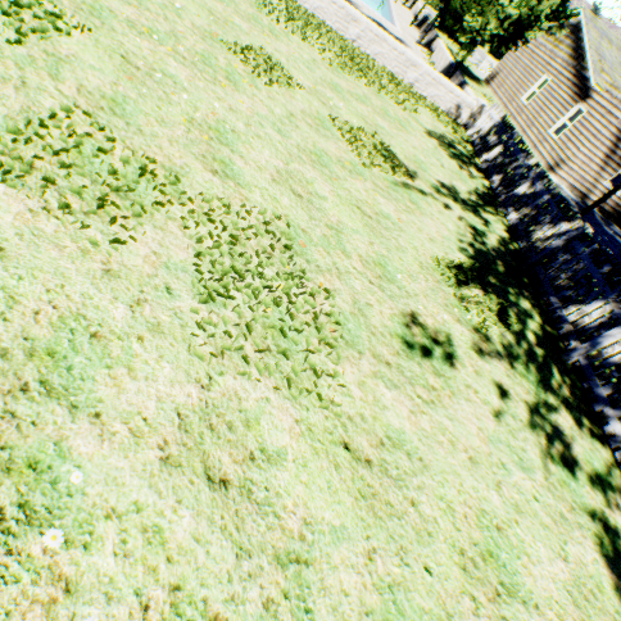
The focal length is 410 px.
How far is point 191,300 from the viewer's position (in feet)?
11.7

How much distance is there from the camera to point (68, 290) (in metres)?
2.95

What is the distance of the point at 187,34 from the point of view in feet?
22.3

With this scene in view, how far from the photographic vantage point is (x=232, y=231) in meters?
4.44

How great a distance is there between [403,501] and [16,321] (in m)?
3.34

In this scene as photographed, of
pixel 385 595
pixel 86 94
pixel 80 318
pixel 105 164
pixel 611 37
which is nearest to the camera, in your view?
pixel 80 318

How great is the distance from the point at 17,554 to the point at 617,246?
2077 cm

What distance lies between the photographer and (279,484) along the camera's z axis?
3115mm

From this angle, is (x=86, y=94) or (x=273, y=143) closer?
(x=86, y=94)

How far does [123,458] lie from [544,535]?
13.8ft

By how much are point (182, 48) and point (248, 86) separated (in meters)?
1.22

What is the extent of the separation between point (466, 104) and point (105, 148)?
1425 cm

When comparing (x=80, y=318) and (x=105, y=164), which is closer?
(x=80, y=318)

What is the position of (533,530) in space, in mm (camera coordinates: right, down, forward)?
(2180, 2159, 4467)

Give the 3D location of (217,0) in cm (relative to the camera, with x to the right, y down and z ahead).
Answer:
(-213, -708, 872)

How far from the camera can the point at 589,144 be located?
18177 mm

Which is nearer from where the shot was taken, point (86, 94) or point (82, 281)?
point (82, 281)

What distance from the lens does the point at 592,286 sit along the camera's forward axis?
306 inches

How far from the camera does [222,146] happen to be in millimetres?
5310

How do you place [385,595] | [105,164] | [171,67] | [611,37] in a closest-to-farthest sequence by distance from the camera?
1. [385,595]
2. [105,164]
3. [171,67]
4. [611,37]

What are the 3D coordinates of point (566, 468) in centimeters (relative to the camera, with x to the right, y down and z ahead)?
(310, 191, 549)

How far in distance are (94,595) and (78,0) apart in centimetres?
719

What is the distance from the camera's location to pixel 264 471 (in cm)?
310
